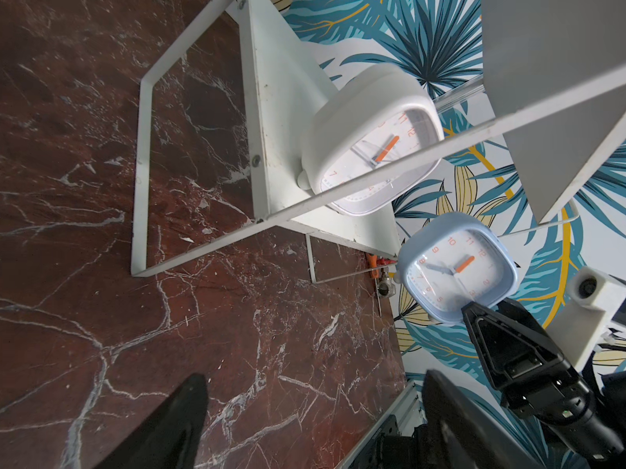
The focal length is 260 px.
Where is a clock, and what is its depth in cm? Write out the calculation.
Pixel: (454, 266)
Edges: (424, 227), (483, 305)
Size in the image = √((483 - 424)² + (305 - 227)²) = 98 px
Real size ≈ 9.2 cm
Depth = focal length × real size / size in the image = 260 × 9.2 / 98 = 24.4 cm
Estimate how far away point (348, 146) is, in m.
0.155
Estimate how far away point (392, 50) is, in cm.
64.3
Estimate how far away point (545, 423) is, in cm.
26.4
